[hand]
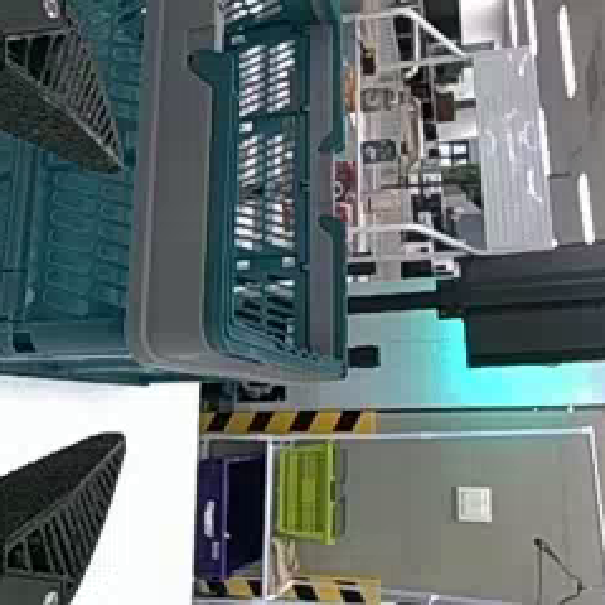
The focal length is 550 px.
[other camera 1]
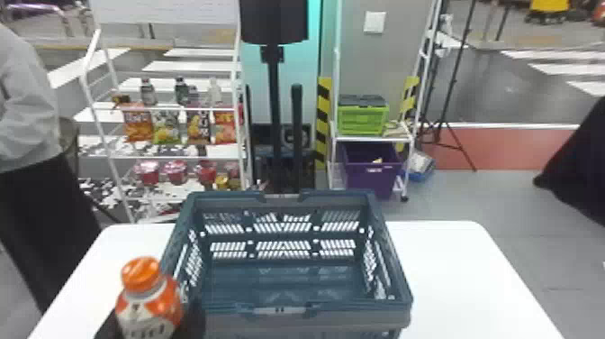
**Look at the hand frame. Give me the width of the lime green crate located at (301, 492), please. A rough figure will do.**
about 23 centimeters

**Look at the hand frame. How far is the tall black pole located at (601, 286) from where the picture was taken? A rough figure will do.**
about 141 centimeters

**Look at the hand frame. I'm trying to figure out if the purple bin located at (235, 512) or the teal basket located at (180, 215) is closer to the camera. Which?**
the teal basket

